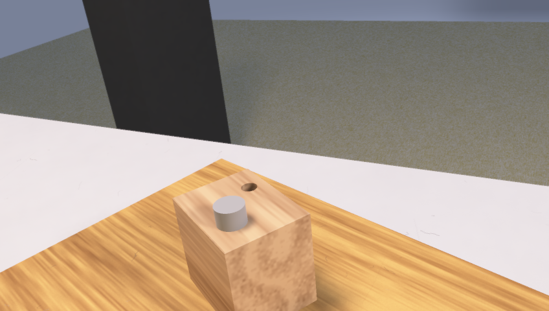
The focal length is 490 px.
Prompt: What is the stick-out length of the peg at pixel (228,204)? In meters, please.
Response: Roughly 0.011 m.

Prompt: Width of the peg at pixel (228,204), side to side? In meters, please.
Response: Roughly 0.016 m.

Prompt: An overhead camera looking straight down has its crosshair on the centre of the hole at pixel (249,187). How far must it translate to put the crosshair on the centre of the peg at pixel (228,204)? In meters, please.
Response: Roughly 0.033 m.

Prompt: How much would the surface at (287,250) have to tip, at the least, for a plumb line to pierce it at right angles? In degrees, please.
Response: Roughly 90°.

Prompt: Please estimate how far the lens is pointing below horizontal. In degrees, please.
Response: Roughly 27°.

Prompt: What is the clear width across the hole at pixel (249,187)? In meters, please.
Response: Roughly 0.009 m.

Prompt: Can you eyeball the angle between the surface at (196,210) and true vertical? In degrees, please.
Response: Roughly 90°.

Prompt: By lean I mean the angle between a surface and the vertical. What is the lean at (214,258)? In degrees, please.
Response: Roughly 0°.

